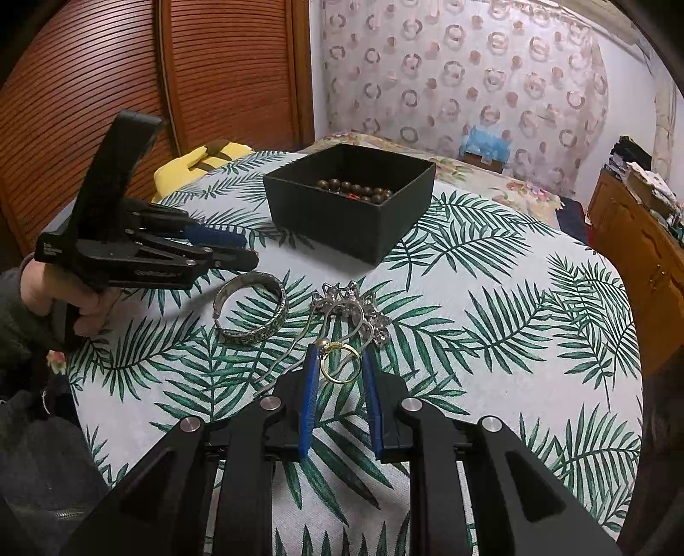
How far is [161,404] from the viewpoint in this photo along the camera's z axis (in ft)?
0.439

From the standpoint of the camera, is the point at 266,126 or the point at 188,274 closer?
the point at 188,274

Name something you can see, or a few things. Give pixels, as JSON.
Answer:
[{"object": "thin gold ring", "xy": [340, 364]}]

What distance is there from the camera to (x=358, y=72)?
159.9cm

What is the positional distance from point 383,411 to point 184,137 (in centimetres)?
106.1

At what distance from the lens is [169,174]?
1.802 feet

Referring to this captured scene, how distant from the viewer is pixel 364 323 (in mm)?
166

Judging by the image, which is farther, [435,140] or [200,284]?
[435,140]

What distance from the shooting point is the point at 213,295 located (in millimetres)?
203

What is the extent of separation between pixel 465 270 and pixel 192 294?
0.783 ft

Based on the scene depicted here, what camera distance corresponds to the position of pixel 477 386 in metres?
0.141

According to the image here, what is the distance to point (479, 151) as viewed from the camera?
153.6 cm

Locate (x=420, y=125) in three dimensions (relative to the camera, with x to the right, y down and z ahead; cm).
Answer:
(62.7, -128.7, 172.4)

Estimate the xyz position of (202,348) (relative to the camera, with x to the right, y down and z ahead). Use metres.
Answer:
(-0.099, 0.043, 0.166)

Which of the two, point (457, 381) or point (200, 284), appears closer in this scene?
point (457, 381)

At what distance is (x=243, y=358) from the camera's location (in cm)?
16.2

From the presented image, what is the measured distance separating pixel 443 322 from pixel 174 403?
0.633 ft
